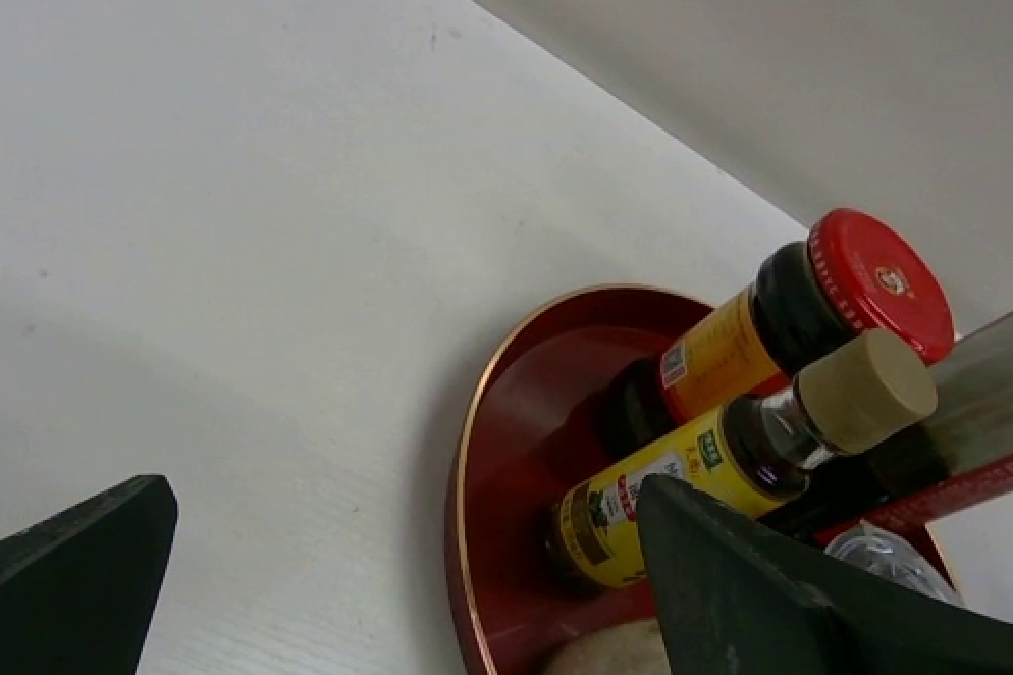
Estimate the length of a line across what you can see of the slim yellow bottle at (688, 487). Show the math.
True span ≈ 14.7 cm
Endpoints: (553, 557), (924, 366)
Span in the image = √((924 − 553)² + (557 − 366)²) = 417 px
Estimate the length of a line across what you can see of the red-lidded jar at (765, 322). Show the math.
True span ≈ 12.1 cm
Endpoints: (632, 363), (930, 272)
Span in the image = √((930 − 632)² + (363 − 272)²) = 312 px
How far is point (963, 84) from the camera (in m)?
0.52
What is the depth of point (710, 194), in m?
0.54
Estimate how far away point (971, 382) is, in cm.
32.0
